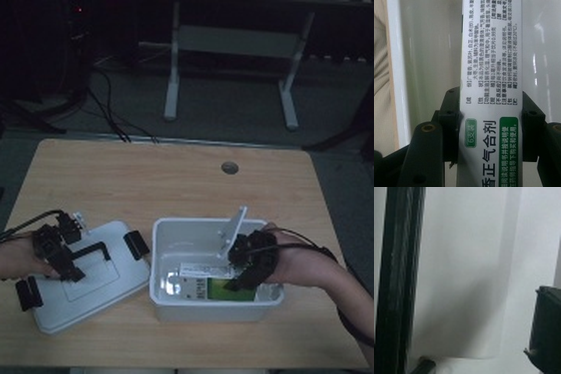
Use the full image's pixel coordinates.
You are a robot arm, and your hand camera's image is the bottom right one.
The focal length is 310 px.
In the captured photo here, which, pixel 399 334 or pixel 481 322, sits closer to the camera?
pixel 399 334

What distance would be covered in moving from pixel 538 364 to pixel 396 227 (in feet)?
0.205

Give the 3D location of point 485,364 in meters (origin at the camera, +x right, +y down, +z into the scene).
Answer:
(0.007, 0.037, 0.139)

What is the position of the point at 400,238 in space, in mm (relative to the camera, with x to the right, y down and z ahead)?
(-15, -9, 68)

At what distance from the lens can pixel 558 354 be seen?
0.298 ft

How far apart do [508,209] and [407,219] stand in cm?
7.5

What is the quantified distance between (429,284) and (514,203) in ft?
0.159

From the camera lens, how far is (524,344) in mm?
143

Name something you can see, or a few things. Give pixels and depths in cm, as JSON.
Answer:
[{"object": "handle", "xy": [400, 269], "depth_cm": 6.9}]

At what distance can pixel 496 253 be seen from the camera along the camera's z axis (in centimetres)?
13.6

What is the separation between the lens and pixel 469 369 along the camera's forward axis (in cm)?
13.7

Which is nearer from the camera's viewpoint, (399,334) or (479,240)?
(399,334)

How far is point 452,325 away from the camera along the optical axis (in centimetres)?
13.2

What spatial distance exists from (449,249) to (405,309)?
0.207 ft

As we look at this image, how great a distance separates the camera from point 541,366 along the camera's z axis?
0.324 feet

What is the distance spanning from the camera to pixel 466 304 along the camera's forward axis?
0.438 ft

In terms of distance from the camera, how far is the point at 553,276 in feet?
0.474
